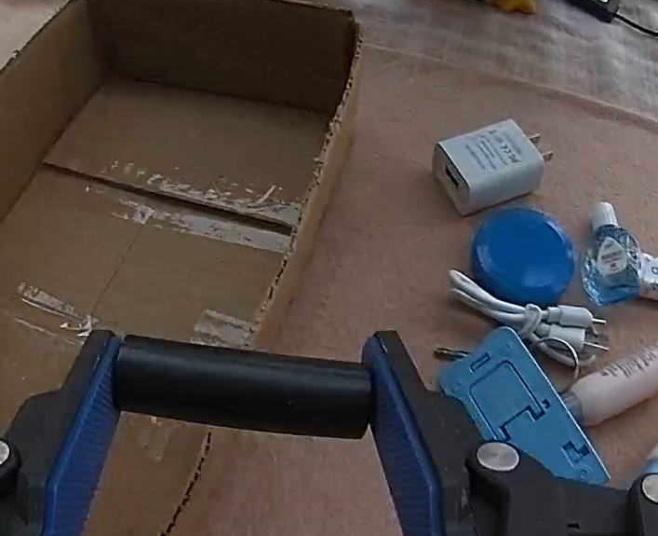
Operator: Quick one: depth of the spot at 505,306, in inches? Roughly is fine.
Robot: It's roughly 9 in from the lens.
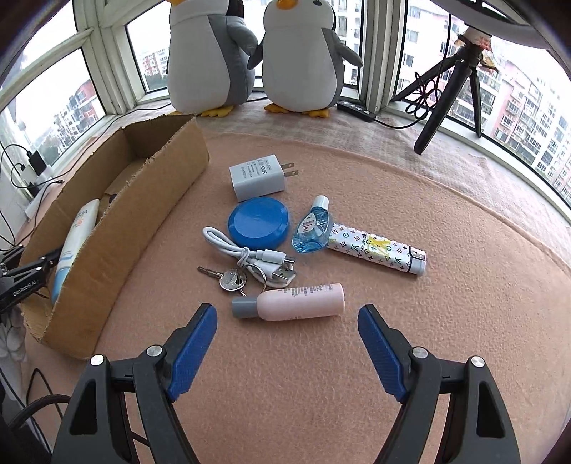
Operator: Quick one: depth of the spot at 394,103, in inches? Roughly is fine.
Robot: It's roughly 12 in from the lens.
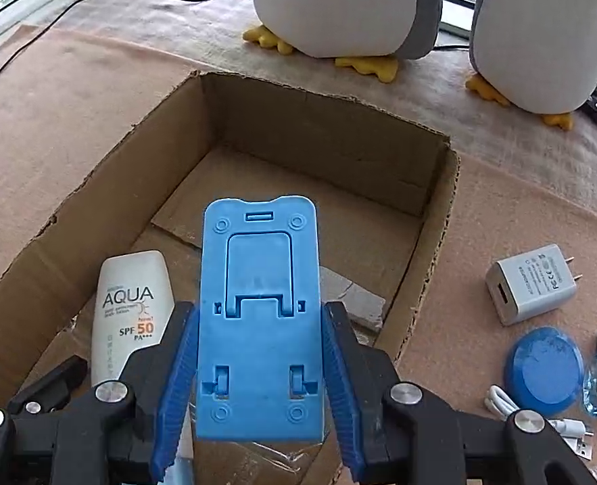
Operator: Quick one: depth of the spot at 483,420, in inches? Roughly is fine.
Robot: It's roughly 3 in from the lens.
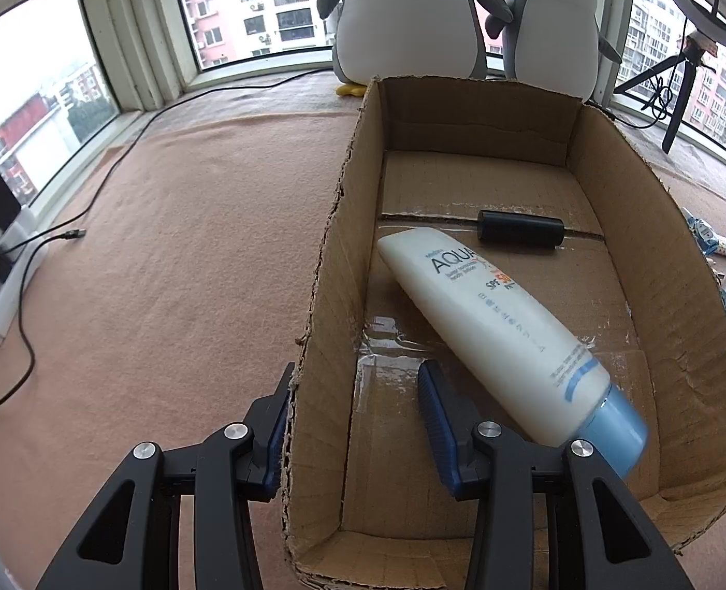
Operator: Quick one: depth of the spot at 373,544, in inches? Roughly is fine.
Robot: It's roughly 3 in from the lens.
